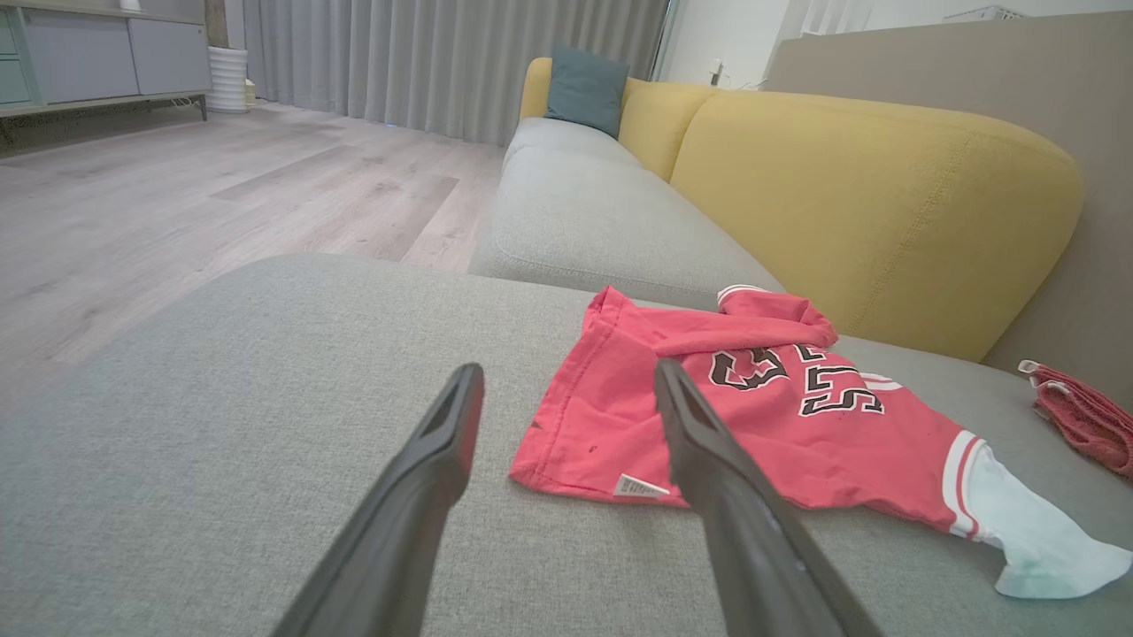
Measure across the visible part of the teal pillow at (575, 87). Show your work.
Real span ≈ 42.5 cm
Edge pixels: (551, 80), (621, 101)
Span in pixels = √((621 − 551)² + (101 − 80)²) = 73 px
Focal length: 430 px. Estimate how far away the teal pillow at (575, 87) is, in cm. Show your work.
Depth = focal length × real span / span in pixels = 430 × 42.5 / 73 = 250.3 cm
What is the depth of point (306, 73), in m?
3.164
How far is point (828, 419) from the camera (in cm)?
32.3
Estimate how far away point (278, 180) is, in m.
1.722
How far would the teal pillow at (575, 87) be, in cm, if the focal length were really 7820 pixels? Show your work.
Depth = focal length × real span / span in pixels = 7820 × 42.5 / 73 = 4552.7 cm
